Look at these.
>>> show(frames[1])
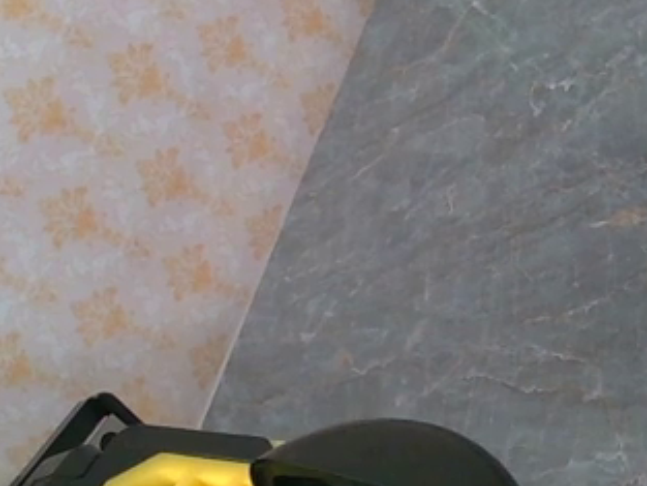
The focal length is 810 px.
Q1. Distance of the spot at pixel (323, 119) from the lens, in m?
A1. 0.869m

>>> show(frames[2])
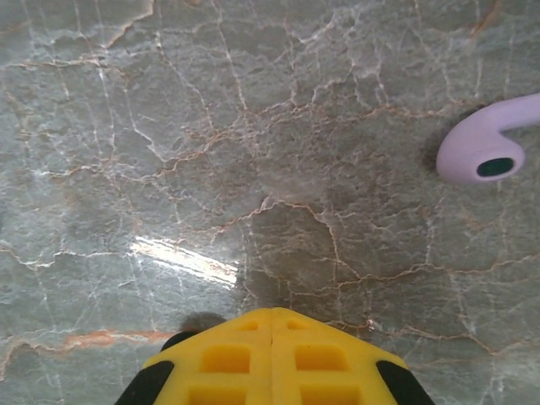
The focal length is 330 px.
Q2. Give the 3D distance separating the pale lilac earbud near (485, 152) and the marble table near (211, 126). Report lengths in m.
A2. 0.063m

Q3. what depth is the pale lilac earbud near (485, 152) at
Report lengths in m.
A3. 0.063m

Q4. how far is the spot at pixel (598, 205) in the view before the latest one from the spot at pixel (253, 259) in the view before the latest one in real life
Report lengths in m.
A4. 0.444m

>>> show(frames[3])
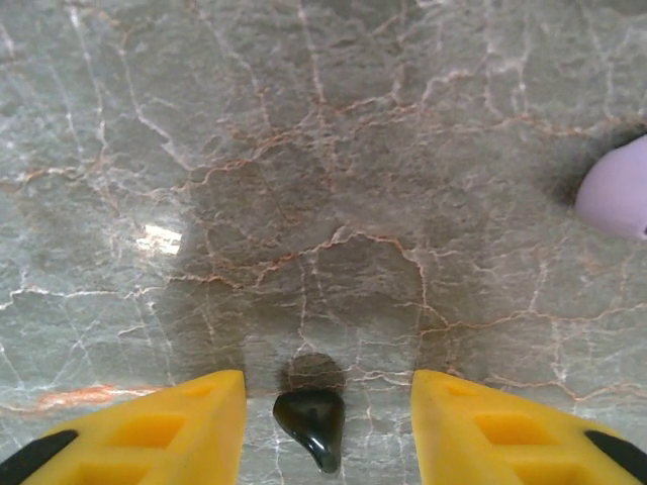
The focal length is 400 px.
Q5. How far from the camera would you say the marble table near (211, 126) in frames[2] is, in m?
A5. 0.087m

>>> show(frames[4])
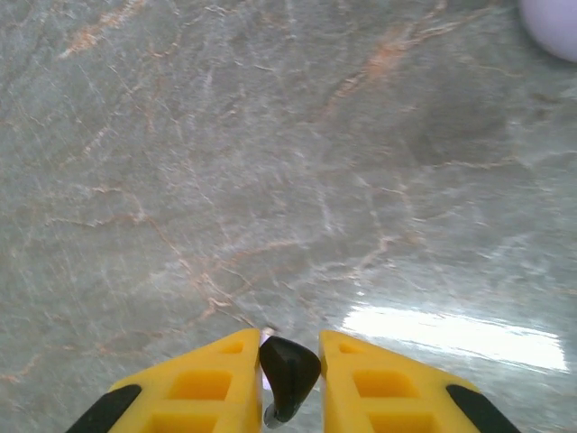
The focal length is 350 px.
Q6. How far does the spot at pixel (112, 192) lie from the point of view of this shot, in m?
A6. 0.213m

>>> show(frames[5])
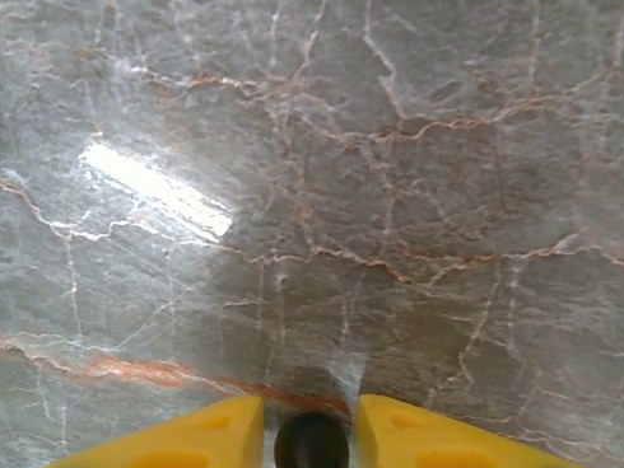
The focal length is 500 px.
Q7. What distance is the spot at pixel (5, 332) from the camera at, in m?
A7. 0.099m

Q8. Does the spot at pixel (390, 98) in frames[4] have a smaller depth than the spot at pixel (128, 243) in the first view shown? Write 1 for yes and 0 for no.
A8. 1

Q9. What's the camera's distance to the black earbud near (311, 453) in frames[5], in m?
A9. 0.086m

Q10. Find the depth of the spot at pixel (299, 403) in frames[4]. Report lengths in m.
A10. 0.089m

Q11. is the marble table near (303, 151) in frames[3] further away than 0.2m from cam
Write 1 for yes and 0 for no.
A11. 0

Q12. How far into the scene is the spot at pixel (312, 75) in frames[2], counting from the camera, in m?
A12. 0.080m

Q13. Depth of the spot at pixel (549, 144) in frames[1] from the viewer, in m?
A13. 0.516m

